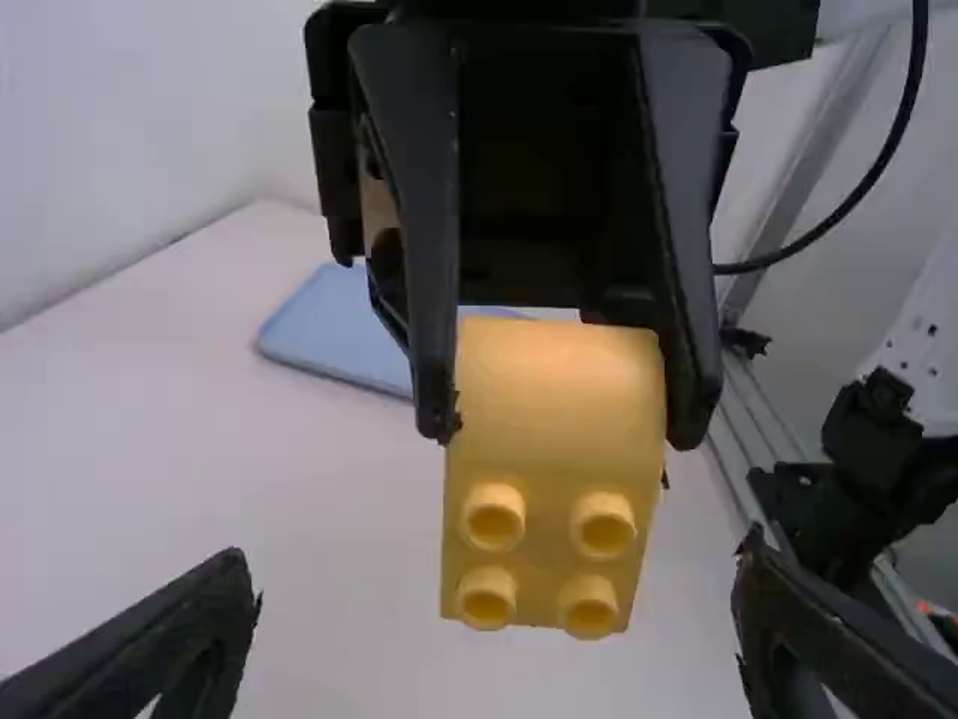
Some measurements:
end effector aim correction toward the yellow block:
0.3 in right, 1.1 in up.
